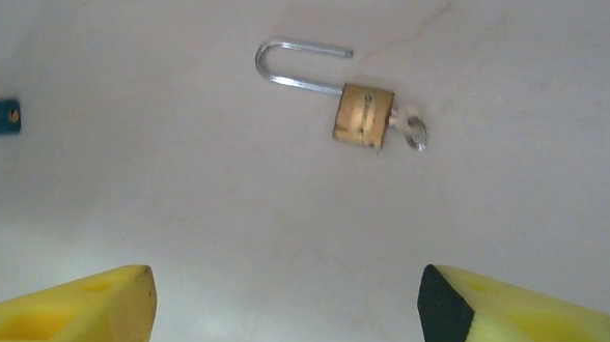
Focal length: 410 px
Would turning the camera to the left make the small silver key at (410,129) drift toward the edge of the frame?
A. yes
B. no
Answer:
A
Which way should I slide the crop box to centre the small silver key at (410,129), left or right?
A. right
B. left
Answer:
A
